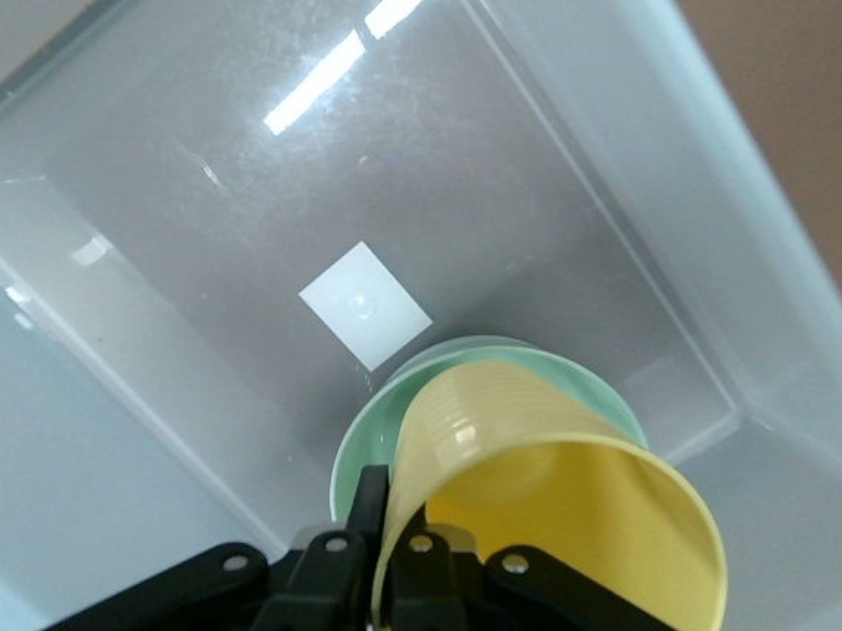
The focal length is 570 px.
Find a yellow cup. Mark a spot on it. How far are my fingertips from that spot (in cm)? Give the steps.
Where the fingertips would meet: pixel (392, 499), depth ≈ 16.4 cm
Yellow cup: pixel (611, 494), depth ≈ 18.2 cm
Forward = object depth − fingertip depth = 18.2 − 16.4 = 1.8 cm
Right of the fingertips ≈ 6.9 cm
Down from the fingertips ≈ 0.5 cm
Straight-line distance = √(forward² + right² + down²) = √(1.8² + 6.9² + 0.5²) = 7.1 cm
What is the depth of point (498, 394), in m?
0.16
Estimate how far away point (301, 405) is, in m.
0.25
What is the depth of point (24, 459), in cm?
19.4
